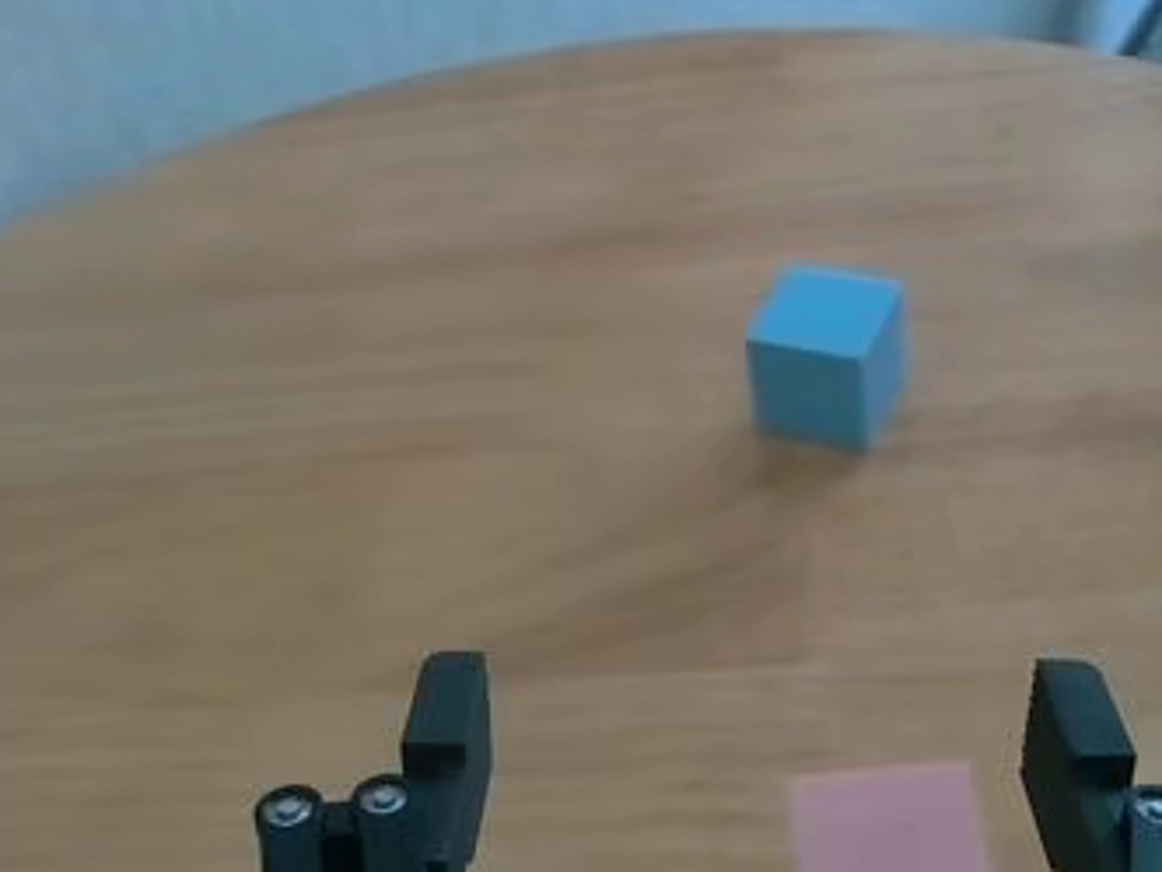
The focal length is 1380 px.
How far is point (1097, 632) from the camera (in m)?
0.282
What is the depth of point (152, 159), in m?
0.506
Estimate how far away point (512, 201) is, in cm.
44.8
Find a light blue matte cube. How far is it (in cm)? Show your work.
Location: (824, 344)
Endpoints: (809, 438), (844, 270)
Apparent size = sqrt((844 - 809)^2 + (438 - 270)^2) = 172 px
True size ≈ 4.2 cm
Depth = focal length * true size / apparent size = 1380 * 4.2 / 172 = 33.7 cm
